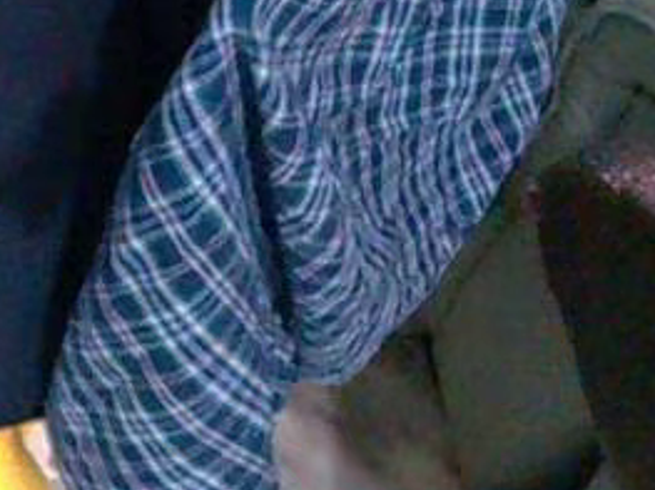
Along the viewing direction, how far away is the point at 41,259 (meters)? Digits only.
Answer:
0.282
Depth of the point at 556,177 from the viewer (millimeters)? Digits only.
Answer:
110
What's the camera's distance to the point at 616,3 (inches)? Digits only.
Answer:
26.6
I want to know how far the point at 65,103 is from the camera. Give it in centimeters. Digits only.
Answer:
26.5
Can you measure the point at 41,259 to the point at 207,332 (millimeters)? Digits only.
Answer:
54
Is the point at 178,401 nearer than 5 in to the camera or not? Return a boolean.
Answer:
false
